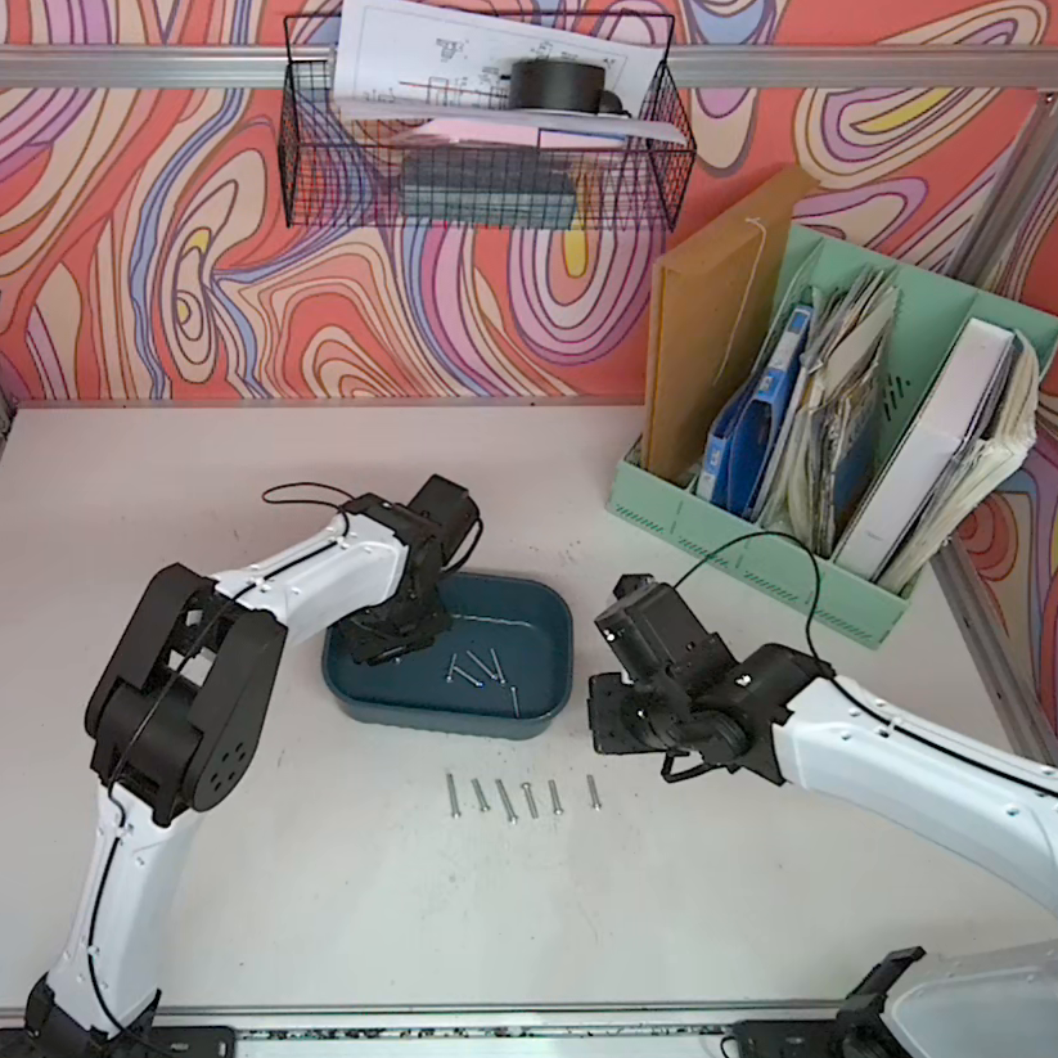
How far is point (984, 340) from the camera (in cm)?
91.2
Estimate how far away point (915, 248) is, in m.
1.098
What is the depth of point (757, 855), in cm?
87.6
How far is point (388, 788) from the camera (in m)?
0.919
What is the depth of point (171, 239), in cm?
108.2
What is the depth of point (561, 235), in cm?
109.1
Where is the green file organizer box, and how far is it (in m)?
(836, 426), 0.910 m
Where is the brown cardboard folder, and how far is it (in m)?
(707, 297), 0.886 m
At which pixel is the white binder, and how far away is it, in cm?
(967, 388), 87.3 cm
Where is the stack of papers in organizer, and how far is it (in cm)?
(849, 316), 95.0 cm
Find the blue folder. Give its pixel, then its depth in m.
(739, 450), 0.994 m
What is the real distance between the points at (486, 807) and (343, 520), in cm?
34.6
